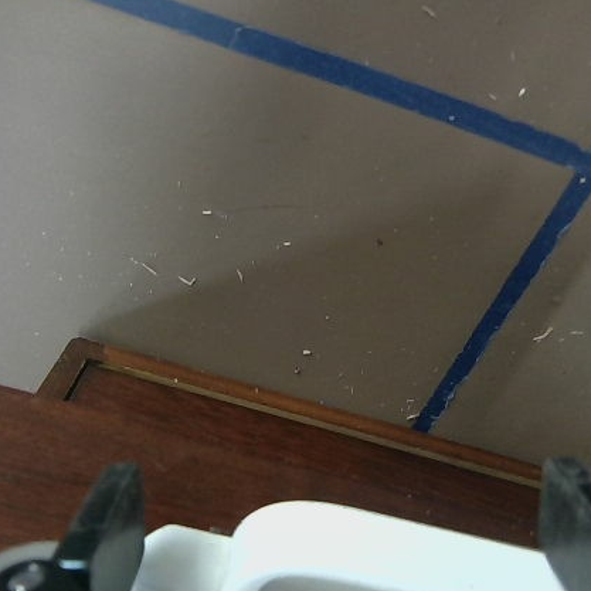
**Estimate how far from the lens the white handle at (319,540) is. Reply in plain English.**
I'd say 16.1 centimeters.

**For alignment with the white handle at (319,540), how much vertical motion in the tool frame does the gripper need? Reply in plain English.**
Offset is 1.9 centimeters down.

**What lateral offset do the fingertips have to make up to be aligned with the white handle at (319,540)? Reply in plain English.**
Just about 0.5 centimeters left.

